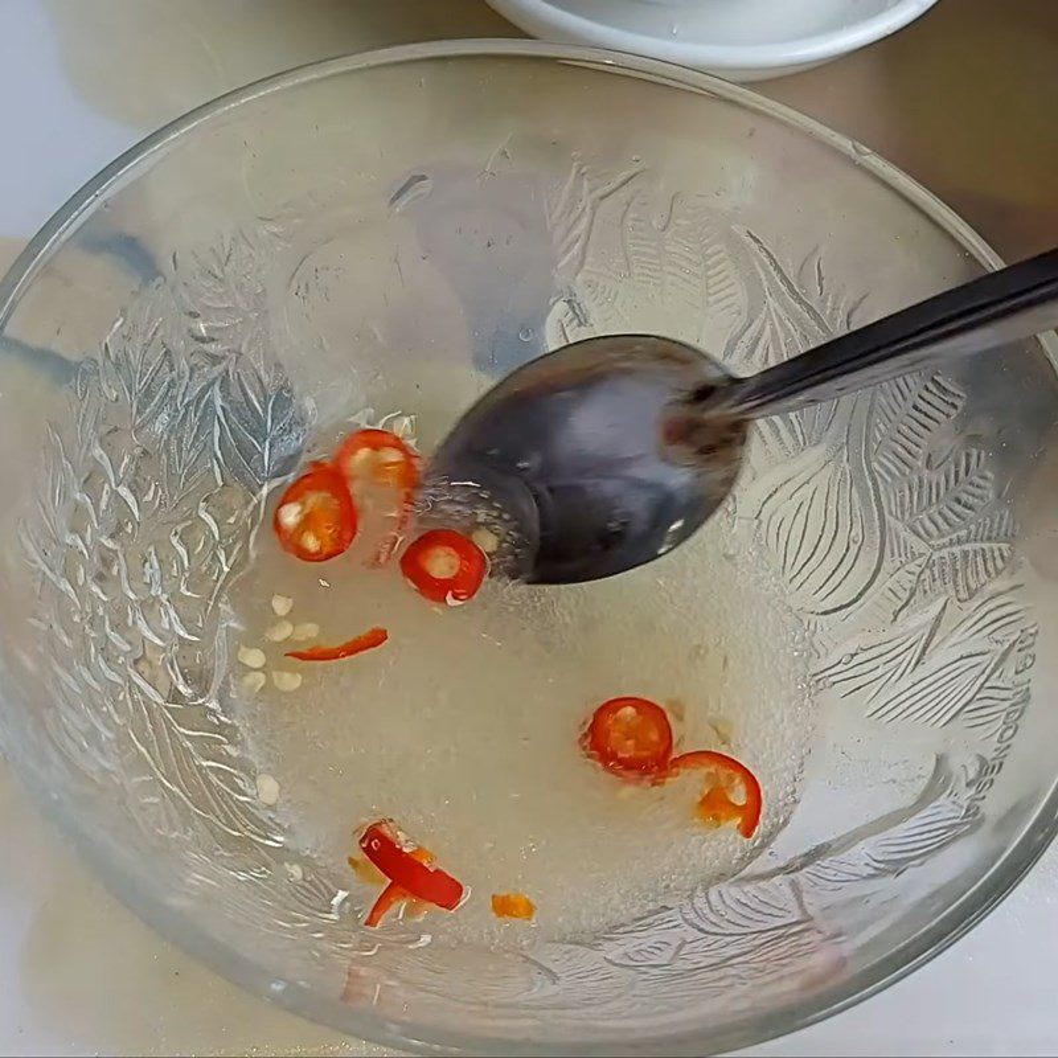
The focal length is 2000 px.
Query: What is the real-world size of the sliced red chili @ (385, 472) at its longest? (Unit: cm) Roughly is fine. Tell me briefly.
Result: 2 cm.
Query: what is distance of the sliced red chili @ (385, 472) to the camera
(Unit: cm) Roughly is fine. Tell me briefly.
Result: It's about 37 cm away.
